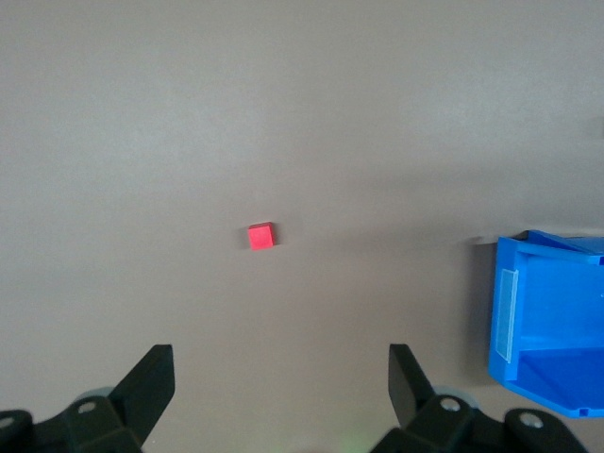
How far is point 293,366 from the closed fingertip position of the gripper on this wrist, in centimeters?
52.2

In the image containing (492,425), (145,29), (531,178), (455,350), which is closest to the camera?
(492,425)

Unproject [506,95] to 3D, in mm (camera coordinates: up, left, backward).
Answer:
(207, -309, -556)

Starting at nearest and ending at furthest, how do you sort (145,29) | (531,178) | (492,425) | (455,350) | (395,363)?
(492,425), (395,363), (145,29), (531,178), (455,350)

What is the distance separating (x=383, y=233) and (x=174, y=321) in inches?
15.42

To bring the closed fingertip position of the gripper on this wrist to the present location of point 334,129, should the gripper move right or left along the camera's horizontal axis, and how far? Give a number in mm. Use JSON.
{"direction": "right", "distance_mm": 57}

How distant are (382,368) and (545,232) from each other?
358 millimetres

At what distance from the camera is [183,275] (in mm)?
622

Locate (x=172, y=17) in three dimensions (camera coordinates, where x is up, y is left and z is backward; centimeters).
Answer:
(31.6, 19.7, -53.7)

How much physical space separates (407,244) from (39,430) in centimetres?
56.2

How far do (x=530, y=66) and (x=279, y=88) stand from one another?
381mm

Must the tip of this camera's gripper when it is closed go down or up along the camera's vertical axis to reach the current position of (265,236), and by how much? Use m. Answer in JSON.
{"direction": "up", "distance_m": 0.053}

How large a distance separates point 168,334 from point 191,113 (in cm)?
37.9

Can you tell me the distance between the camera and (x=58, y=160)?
1.911 feet

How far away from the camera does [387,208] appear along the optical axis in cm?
59.4

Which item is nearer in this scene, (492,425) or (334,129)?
(492,425)

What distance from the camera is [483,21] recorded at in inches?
21.14

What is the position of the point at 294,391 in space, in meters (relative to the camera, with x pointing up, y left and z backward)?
(-0.292, 0.018, -0.663)

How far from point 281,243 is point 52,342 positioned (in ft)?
1.477

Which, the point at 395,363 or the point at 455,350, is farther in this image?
the point at 455,350

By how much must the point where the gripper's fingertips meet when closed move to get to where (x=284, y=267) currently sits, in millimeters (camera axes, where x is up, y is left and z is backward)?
(0, 24, -454)

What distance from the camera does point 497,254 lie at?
1.914 feet

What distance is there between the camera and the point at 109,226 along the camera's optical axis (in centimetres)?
60.5

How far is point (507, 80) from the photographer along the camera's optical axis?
552mm

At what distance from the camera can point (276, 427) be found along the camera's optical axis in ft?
2.229

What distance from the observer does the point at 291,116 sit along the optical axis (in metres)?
0.567

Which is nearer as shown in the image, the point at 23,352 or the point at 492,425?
the point at 492,425
